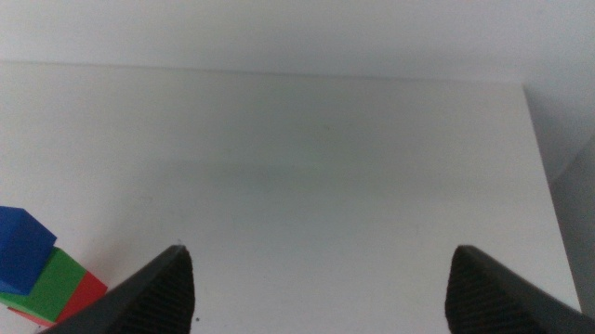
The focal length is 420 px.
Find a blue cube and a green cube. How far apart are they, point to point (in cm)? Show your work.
Blue cube: at (28, 240), depth ≈ 30.9 cm
Green cube: at (42, 304), depth ≈ 32.8 cm
Offset in the image plane ≈ 5.3 cm
Depth offset = 32.8 - 30.9 = 1.9 cm
Total distance = √(offset in the image plane² + depth offset²) = √(5.3² + 1.9²) = 5.6 cm
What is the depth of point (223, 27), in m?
0.546
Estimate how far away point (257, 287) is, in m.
0.423
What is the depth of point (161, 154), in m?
0.526
